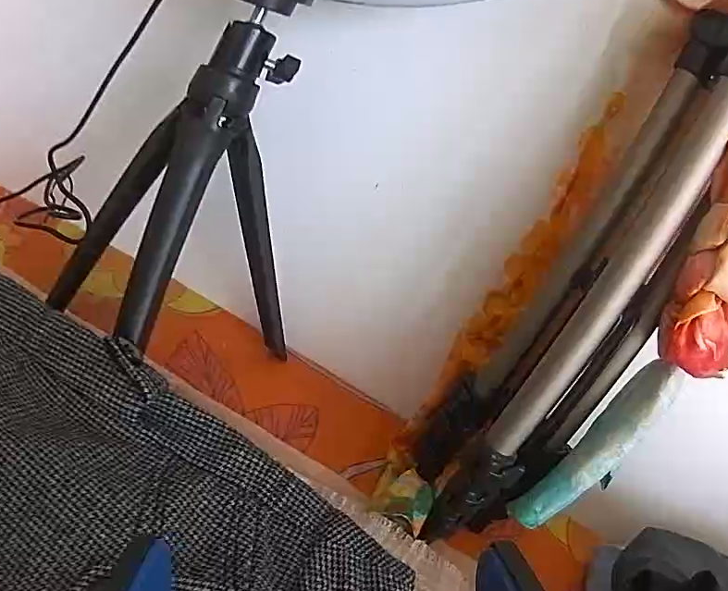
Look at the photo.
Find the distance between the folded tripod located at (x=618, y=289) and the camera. About 8.6 in.
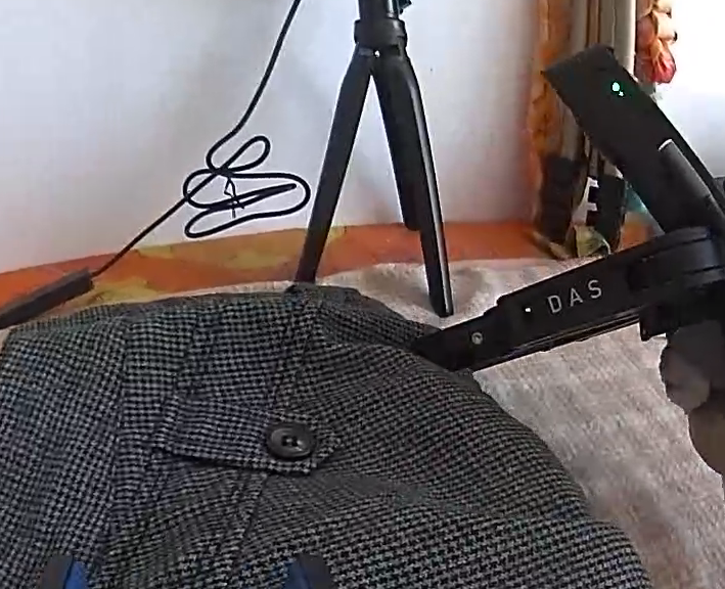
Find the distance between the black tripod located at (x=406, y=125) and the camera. About 14.7 in.
